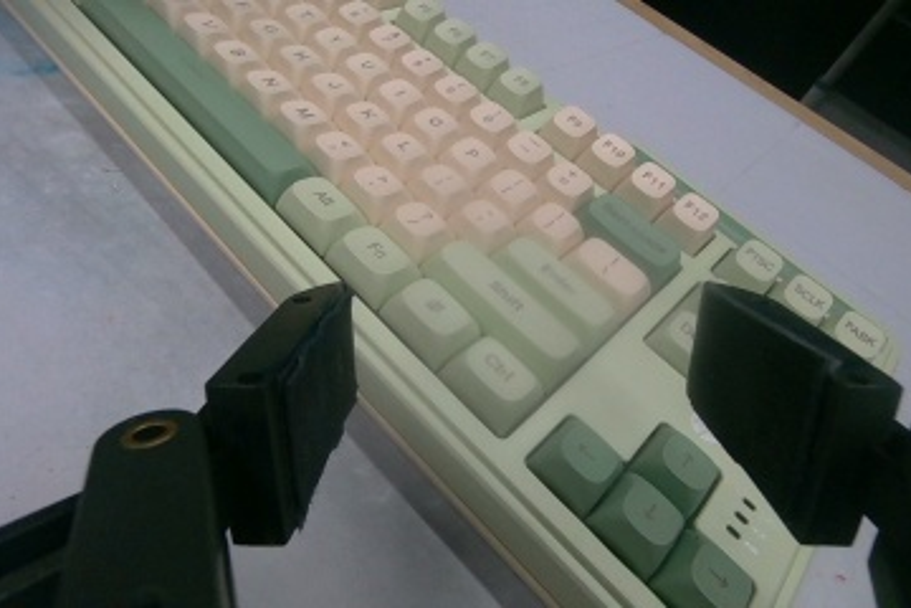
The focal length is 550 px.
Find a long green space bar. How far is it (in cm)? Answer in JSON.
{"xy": [266, 158], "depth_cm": 16.2}
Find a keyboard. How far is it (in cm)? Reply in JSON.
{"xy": [370, 153], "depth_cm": 18.2}
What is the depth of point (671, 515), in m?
0.126
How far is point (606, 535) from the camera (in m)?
0.125
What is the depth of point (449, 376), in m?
0.139
